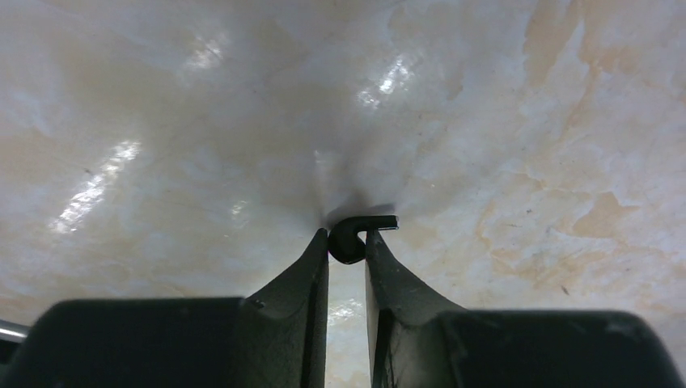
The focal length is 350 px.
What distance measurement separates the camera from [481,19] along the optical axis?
0.333ft

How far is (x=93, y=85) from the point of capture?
0.099m

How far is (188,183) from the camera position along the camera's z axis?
12.6 cm

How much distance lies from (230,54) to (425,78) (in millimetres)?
60

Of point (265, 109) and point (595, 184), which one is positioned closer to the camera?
point (265, 109)

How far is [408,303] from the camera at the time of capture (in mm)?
76

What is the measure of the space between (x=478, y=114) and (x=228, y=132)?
86mm

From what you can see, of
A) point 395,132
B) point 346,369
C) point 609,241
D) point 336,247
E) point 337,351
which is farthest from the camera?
point 346,369

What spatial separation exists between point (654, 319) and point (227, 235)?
0.335 metres

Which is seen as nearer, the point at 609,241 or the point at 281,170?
the point at 281,170

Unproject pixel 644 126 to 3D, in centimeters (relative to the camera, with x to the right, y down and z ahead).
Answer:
(11.8, -2.7, 13.8)

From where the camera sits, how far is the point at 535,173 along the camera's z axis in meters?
0.147

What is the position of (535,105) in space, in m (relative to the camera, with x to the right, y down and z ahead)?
(0.067, -0.032, 0.124)

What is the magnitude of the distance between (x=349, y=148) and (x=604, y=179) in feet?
0.393

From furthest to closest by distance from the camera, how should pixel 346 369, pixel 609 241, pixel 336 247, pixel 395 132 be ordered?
pixel 346 369 > pixel 609 241 > pixel 336 247 > pixel 395 132

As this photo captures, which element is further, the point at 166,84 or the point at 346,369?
the point at 346,369

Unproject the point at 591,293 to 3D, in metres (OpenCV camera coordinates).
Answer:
(0.162, 0.066, 0.230)

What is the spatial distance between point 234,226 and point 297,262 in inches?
1.95

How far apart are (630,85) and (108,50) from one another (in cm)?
16.9

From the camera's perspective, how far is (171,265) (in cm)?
15.4

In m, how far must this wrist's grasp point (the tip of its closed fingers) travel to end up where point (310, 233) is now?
0.017

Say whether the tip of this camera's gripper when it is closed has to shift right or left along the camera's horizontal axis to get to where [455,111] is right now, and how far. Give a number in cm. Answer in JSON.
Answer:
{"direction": "right", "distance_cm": 3.7}

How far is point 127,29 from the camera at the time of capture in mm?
90

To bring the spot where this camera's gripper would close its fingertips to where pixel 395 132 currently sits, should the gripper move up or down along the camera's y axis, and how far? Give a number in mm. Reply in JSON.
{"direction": "up", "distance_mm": 41}

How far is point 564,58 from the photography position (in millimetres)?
114

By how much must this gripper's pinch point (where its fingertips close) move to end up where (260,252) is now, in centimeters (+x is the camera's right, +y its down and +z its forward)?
(-3.9, 0.7, 0.8)

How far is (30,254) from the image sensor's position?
0.453ft
